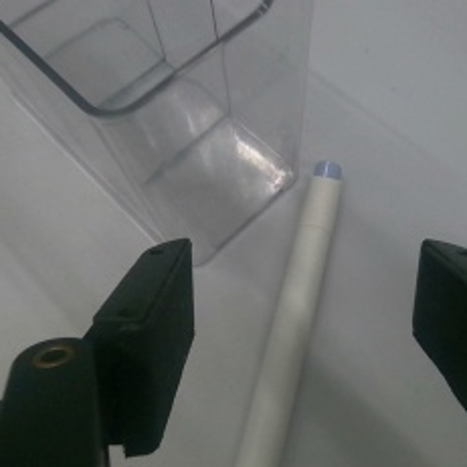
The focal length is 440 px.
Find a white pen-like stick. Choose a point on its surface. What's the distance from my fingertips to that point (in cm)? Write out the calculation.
Where the fingertips would meet: at (290, 268), depth ≈ 11.2 cm
White pen-like stick: at (294, 312), depth ≈ 14.4 cm
Forward = object depth - fingertip depth = 14.4 - 11.2 = 3.2 cm
Right of the fingertips ≈ 0.4 cm
Down from the fingertips ≈ 1.6 cm
Distance = √(forward² + right² + down²) = √(3.2² + 0.4² + 1.6²) = 3.6 cm
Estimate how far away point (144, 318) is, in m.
0.068
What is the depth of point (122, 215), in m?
0.172
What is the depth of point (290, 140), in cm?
14.6
